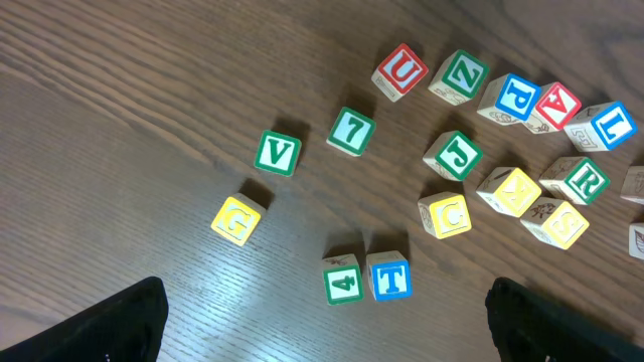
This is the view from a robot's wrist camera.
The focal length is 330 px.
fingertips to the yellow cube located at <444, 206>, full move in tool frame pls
Right by 9.7 cm, down by 6.1 cm, forward by 15.6 cm
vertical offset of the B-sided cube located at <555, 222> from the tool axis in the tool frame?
Down by 7.5 cm
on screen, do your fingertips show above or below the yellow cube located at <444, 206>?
Below
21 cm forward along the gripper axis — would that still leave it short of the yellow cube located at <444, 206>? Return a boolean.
False
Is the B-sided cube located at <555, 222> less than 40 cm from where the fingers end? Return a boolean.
True
